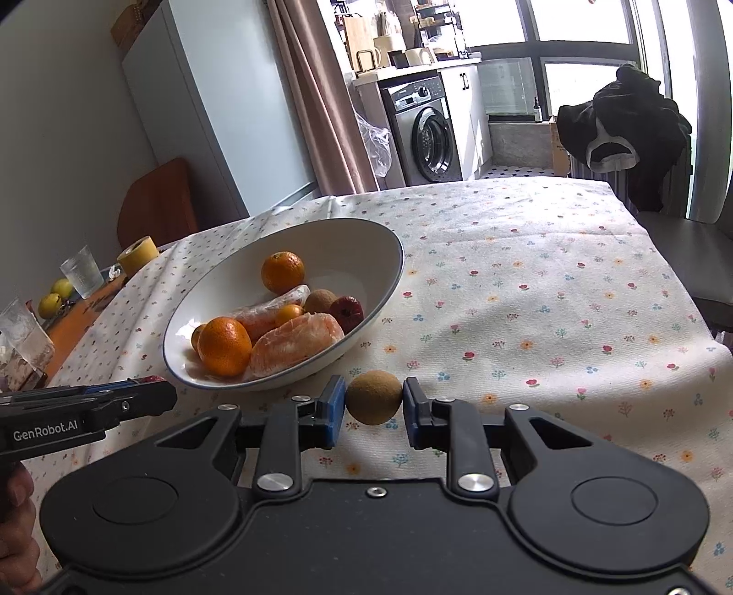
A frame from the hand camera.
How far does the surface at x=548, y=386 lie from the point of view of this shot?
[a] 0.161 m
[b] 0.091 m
[a] 0.161 m
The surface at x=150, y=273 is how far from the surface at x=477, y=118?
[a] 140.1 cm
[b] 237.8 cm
[b] 237.8 cm
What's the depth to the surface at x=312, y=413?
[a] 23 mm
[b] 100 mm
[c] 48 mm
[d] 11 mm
[b] 100 mm
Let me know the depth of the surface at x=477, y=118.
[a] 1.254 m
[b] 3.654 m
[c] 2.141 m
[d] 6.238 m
[c] 2.141 m
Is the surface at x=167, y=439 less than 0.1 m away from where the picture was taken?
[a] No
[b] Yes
[b] Yes
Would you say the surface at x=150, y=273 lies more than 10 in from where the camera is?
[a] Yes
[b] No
[a] Yes
